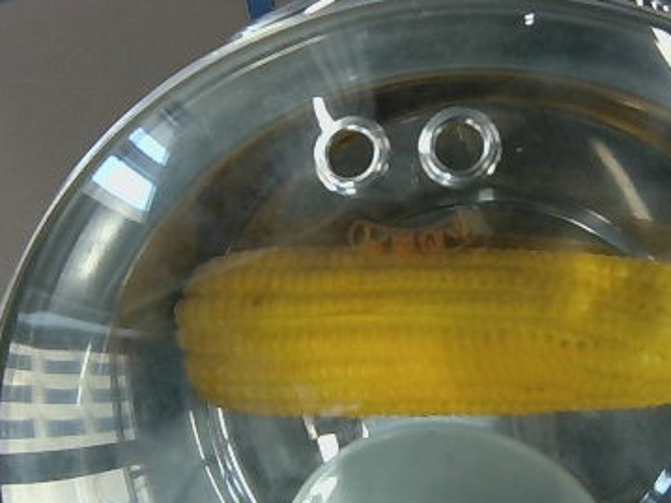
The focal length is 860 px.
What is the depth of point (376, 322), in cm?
24.2
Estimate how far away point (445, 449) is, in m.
0.16
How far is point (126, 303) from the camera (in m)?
0.23
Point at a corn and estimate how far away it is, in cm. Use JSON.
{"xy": [286, 331], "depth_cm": 24.6}
